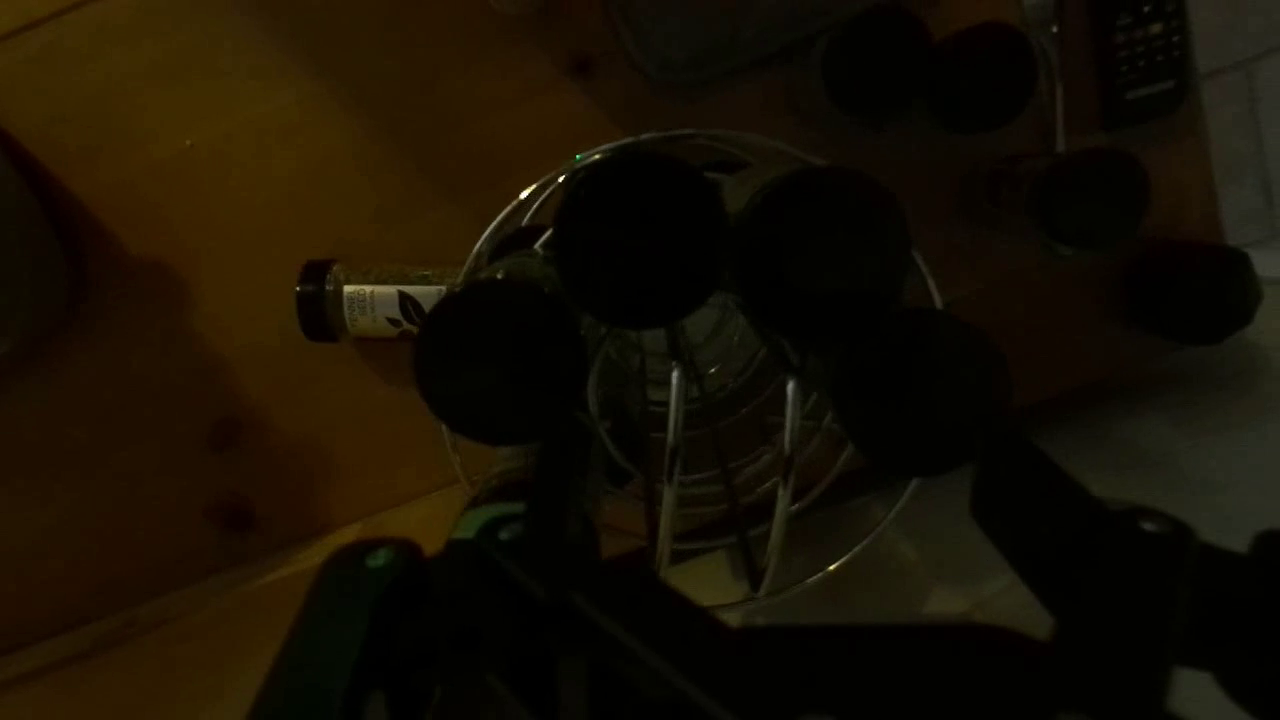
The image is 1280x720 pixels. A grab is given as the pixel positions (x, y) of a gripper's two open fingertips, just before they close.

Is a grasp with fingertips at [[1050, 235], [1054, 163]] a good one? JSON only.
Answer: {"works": false, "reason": "too_narrow"}

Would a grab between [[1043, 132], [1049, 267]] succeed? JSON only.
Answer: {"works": true}

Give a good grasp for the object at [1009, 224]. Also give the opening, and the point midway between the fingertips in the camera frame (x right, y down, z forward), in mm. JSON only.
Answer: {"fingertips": [[1043, 270], [1079, 124]], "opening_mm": 69, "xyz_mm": [199, -80, 352]}

